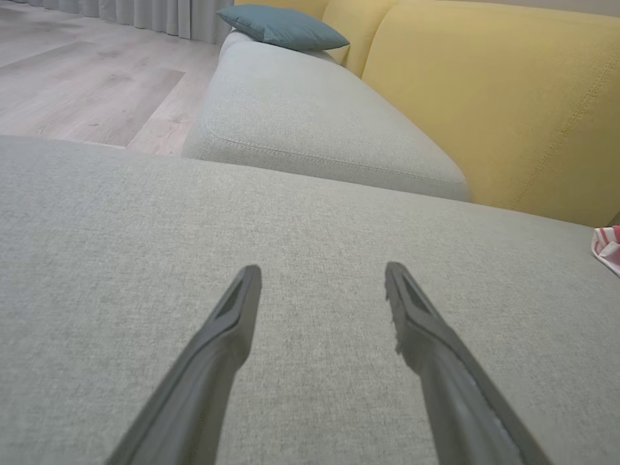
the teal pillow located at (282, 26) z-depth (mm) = 1408
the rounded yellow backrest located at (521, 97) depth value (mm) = 597
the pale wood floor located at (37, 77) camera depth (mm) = 1410
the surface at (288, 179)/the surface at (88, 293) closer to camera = surface at (88, 293)
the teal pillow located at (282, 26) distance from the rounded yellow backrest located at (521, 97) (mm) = 1160
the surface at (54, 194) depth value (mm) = 239
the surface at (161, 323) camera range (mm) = 165
